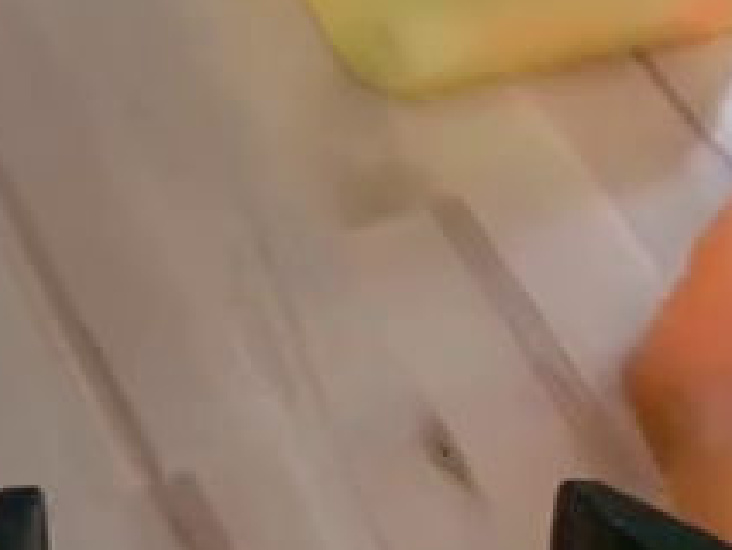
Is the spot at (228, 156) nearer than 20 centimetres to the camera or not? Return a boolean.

false

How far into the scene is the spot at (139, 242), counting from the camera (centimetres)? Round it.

29 centimetres

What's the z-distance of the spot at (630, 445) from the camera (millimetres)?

298 millimetres

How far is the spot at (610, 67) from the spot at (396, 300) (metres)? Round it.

0.13 metres

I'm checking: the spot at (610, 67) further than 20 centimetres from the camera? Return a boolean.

true

